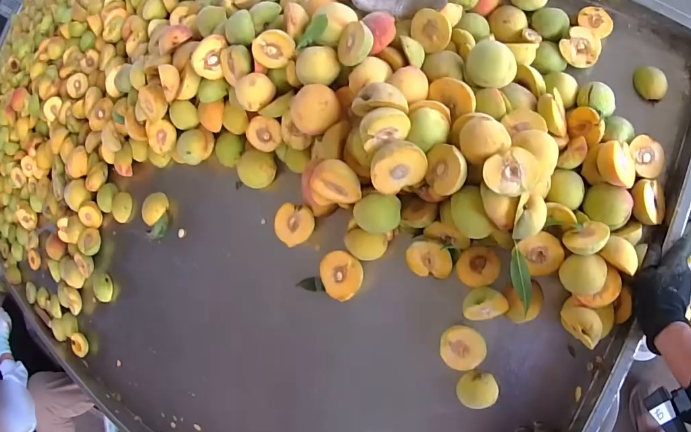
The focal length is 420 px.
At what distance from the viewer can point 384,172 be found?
0.463 meters

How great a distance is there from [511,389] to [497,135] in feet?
1.158

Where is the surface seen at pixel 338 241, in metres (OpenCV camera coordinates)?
(-0.011, 0.037, 0.615)

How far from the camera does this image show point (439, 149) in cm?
46.5

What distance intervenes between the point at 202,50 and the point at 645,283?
27.25 inches

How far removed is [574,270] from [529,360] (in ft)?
0.523

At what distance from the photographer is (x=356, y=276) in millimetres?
569

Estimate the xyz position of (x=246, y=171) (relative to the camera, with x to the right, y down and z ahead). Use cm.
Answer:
(-15.9, -6.7, 63.8)

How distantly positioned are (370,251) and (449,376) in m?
0.211

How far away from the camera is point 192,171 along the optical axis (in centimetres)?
72.9

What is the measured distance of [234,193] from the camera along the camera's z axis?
681 mm

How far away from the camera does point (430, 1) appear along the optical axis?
0.498 metres

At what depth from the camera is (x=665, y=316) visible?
37.4 centimetres

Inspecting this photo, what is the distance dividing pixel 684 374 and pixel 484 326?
27.8 centimetres

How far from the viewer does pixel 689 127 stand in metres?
0.446

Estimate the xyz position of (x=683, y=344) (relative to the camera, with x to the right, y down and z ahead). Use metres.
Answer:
(0.347, 0.143, 0.315)

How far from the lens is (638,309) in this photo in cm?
41.0

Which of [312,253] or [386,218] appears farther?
[312,253]

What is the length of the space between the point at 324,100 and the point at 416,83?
11.7 centimetres
